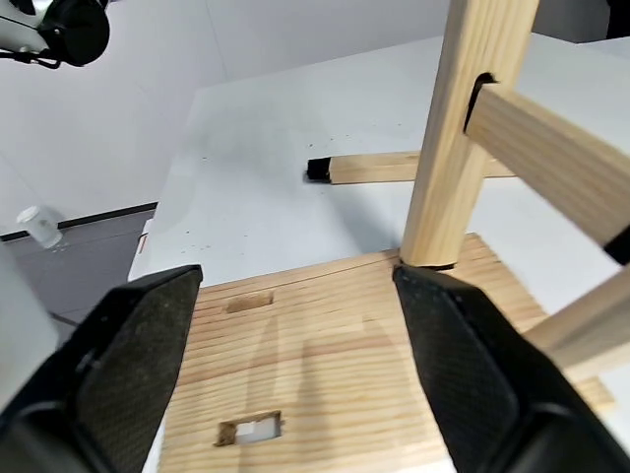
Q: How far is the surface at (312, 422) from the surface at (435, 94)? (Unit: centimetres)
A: Roughly 19.0cm in a straight line.
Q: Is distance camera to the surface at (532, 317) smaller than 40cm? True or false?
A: true
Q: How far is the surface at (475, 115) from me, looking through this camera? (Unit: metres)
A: Looks like 0.151m.
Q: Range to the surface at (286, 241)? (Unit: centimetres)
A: Approximately 30.3cm.
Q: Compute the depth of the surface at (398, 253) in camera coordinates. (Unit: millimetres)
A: It's roughly 234mm from the lens.
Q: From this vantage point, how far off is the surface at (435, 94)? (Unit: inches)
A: It's 6.4in away.
